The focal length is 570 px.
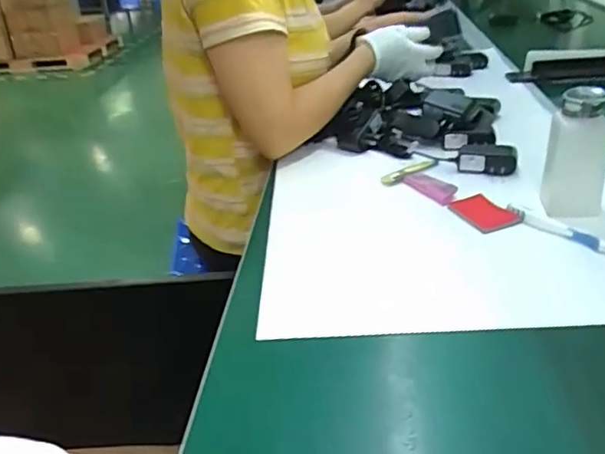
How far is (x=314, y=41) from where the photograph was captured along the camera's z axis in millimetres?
843

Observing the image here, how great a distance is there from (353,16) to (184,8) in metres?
0.78

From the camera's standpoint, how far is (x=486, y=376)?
505mm

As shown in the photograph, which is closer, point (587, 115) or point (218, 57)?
point (587, 115)

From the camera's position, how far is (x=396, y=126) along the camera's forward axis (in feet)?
2.75

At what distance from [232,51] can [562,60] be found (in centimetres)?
70.3

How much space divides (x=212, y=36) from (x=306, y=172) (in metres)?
0.24

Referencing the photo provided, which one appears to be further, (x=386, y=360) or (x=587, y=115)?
(x=587, y=115)

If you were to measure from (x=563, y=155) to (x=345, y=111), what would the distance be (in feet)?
1.11

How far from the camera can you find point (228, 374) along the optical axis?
0.58 metres

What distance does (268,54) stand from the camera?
29.17 inches

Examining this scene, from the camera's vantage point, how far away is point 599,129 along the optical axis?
603 mm

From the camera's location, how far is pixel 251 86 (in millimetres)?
780

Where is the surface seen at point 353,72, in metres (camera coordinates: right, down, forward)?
(0.078, -0.234, 0.871)

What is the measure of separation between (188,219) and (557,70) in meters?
0.75

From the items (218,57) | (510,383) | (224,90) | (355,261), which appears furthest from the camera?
(355,261)

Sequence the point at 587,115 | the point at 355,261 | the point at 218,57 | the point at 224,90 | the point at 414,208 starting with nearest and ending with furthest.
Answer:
the point at 587,115, the point at 218,57, the point at 224,90, the point at 414,208, the point at 355,261

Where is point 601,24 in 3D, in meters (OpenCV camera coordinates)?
(0.817, -0.553, 1.595)

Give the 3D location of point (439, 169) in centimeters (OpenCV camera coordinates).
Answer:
(18.2, -7.6, 76.6)

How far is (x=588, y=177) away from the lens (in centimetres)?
62.1

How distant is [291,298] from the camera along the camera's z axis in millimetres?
1047

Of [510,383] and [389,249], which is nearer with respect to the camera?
[510,383]

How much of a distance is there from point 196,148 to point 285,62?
18.9 cm
